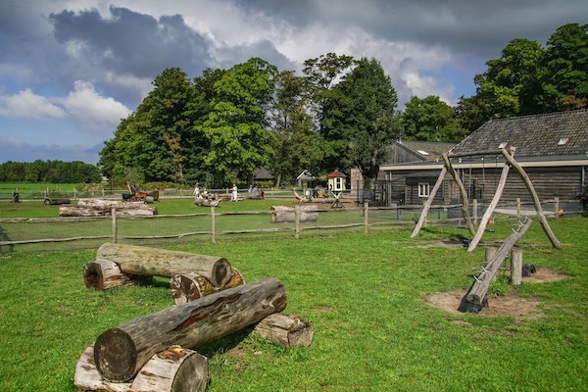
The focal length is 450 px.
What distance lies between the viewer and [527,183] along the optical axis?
14.3 m

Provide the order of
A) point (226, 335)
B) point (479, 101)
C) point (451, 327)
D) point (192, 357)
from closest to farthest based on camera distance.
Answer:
point (192, 357) < point (226, 335) < point (451, 327) < point (479, 101)

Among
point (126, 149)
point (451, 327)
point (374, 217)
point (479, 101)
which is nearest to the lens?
point (451, 327)

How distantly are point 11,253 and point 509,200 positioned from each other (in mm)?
27483

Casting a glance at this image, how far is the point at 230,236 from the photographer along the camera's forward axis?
16969 mm

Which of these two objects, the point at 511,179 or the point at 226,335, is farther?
the point at 511,179

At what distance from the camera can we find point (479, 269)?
35.7ft

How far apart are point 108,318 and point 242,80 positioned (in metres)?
45.6

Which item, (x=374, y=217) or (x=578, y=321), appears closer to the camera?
(x=578, y=321)

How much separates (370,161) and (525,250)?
39917 millimetres

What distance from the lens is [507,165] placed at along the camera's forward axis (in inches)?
563

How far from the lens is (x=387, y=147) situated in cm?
5128

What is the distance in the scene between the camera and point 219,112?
164ft

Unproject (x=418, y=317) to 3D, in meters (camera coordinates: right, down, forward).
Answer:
(1.99, 1.93, 7.25)

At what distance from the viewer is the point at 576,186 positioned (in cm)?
2608

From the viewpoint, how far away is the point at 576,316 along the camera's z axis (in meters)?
7.32

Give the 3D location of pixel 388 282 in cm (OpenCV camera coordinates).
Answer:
(200, 184, 962)

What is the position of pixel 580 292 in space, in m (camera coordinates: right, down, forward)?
(5.50, 1.85, 8.72)

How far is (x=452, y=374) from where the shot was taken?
5172 millimetres

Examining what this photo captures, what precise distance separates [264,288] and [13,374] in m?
3.03

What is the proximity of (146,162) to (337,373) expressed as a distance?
56.8 meters

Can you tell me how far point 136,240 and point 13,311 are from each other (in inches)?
339

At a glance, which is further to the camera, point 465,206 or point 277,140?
point 277,140
